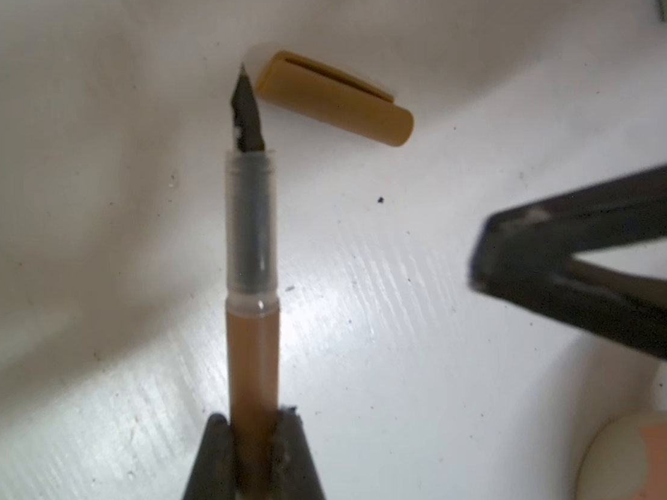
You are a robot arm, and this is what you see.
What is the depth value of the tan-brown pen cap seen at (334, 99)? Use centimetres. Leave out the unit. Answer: 12.7
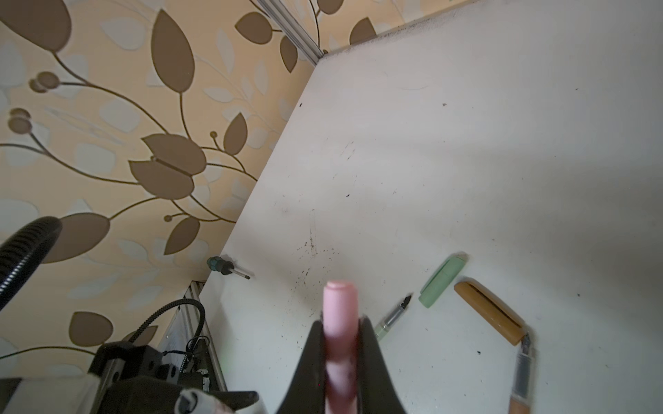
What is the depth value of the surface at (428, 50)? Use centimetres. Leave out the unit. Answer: 38.9
